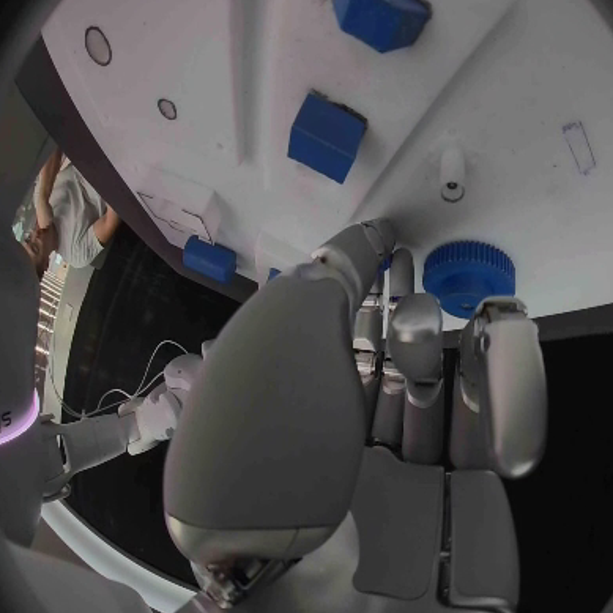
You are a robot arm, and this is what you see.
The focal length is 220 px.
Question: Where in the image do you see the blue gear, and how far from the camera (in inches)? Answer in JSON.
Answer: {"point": [468, 274], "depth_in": 3.8}

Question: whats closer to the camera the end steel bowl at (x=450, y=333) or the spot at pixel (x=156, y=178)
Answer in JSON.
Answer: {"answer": null}

